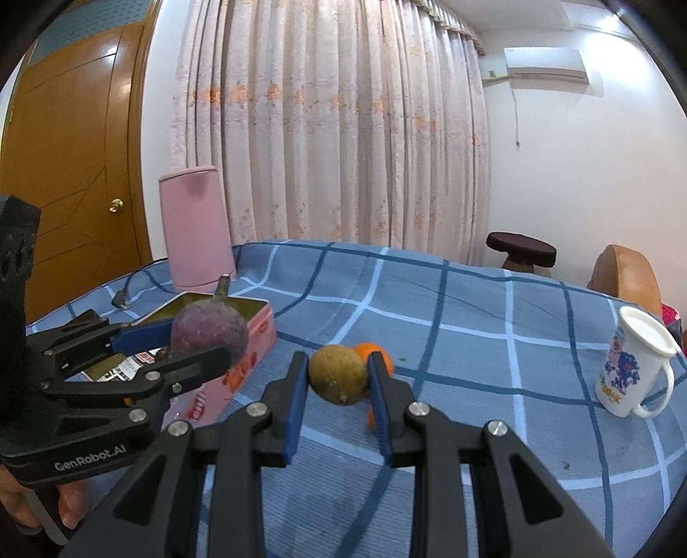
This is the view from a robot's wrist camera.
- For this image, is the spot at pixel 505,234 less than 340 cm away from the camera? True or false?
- true
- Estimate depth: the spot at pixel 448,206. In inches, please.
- 73.3 in
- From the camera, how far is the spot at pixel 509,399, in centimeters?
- 19.4 cm
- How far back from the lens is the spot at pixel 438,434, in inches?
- 2.5 in
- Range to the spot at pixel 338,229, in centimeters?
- 134.3 cm
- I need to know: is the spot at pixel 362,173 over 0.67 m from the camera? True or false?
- true
